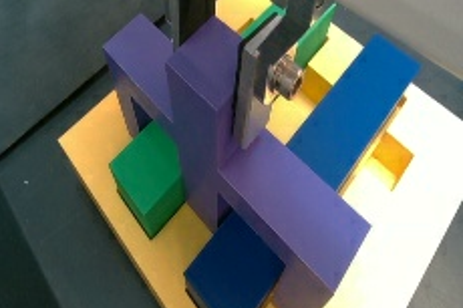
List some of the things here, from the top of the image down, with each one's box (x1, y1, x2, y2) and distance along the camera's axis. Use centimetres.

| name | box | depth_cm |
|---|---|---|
| green block | [242, 4, 336, 68] | 24.7 |
| blue block | [288, 36, 419, 189] | 20.4 |
| green block | [109, 123, 185, 238] | 19.4 |

